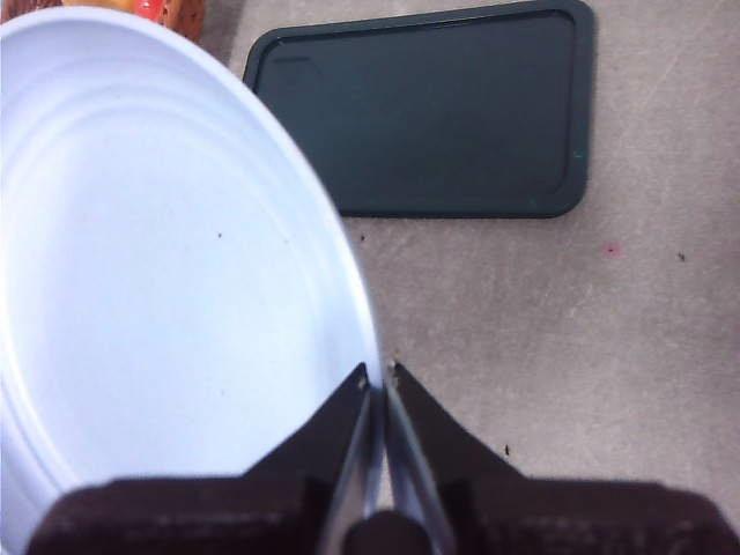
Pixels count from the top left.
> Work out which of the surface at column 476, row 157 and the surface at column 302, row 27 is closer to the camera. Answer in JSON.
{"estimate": "surface at column 476, row 157"}
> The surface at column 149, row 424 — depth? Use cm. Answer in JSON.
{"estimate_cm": 18.2}
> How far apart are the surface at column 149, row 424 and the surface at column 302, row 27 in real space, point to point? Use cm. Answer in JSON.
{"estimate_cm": 36.2}
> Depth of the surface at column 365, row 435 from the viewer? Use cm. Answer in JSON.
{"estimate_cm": 10.8}
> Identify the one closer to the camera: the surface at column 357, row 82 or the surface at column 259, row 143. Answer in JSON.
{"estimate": "surface at column 259, row 143"}
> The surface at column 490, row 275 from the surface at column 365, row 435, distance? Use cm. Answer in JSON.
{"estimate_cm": 23.9}
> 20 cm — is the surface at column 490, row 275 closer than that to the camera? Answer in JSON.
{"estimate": false}
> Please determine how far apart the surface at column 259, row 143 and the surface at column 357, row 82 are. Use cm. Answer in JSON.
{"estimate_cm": 28.6}
